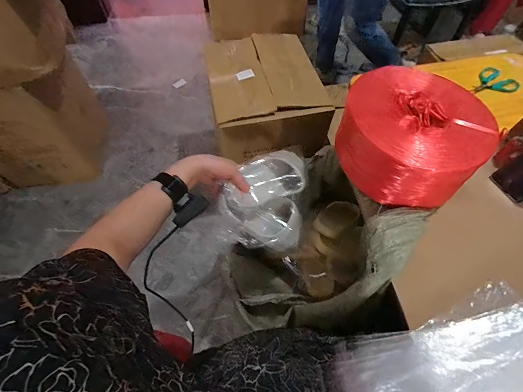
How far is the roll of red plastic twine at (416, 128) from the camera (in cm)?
56.3
